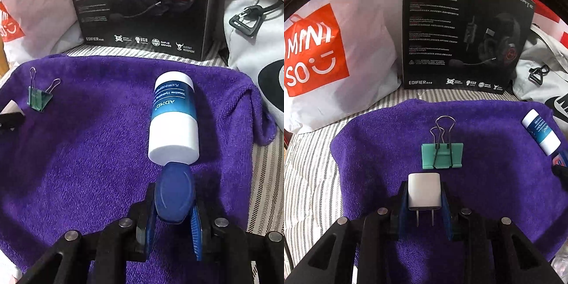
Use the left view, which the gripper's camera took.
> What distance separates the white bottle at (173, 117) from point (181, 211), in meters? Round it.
0.06
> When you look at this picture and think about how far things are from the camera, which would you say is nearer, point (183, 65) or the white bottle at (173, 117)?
white bottle at (173, 117)
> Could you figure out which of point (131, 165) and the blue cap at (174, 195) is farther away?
point (131, 165)
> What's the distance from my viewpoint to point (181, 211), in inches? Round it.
3
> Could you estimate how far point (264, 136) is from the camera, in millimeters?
132
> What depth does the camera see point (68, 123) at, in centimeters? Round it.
17
